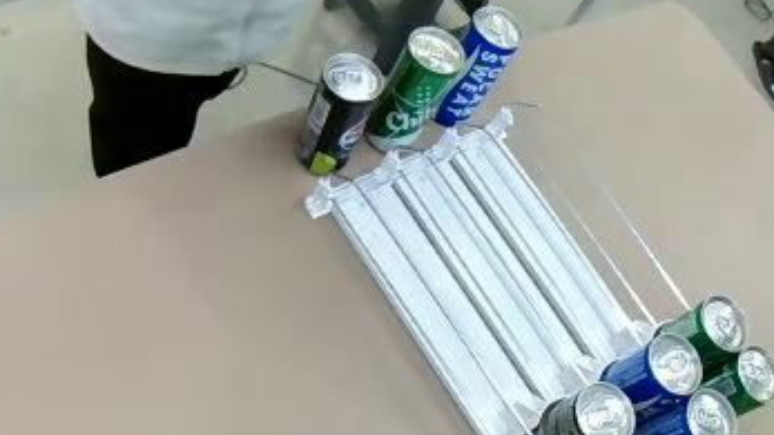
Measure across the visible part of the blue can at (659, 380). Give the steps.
Actual size ~ 5.2 cm
Opposite edges: (640, 350), (675, 405)
Size in the image = sqrt((675 - 640)**2 + (405 - 350)**2) = 65 px
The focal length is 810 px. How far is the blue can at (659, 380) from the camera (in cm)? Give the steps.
Distance = focal length * actual size / size in the image = 810 * 5.2 / 65 = 64.8 cm
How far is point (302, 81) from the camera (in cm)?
190.8
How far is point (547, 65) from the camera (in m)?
0.908
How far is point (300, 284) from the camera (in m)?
0.687
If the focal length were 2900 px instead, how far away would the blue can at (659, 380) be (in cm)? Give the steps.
Distance = focal length * actual size / size in the image = 2900 * 5.2 / 65 = 232.0 cm
